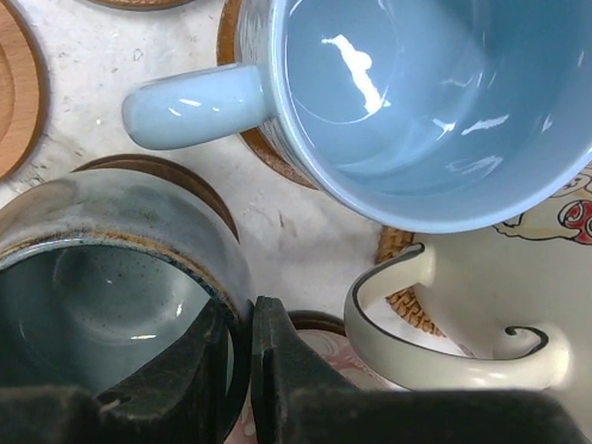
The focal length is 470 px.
Say the depth of the spot at pixel 131,62. -> 18.5 cm
Which of the spot at pixel 392,49 and the spot at pixel 492,131 is the camera farther from? -> The spot at pixel 392,49
Tell me the distance between the spot at pixel 432,82 and the spot at pixel 492,131. -> 4.0 cm
How far away does the spot at pixel 6,2 sit from the point where this was shot? -> 16.7 cm
Would you say the spot at pixel 310,122 or the spot at pixel 424,211 is farther from the camera? -> The spot at pixel 310,122
